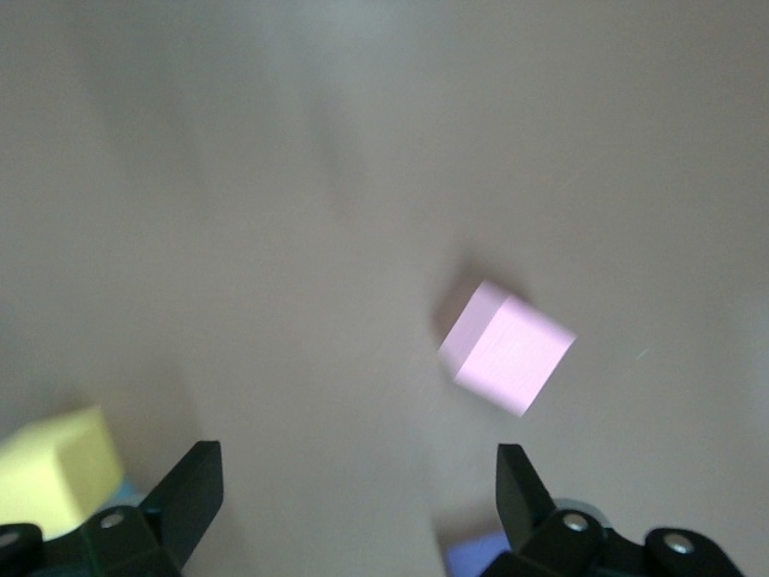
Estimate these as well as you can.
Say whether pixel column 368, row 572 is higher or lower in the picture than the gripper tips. lower
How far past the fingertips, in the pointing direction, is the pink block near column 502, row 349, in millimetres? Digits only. 155
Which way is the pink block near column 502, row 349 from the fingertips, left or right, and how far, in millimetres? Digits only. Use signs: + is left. -88
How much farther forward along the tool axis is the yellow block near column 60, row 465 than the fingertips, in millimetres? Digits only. 148
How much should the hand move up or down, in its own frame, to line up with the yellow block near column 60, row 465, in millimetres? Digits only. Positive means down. 70
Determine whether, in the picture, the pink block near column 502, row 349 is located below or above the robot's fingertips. above
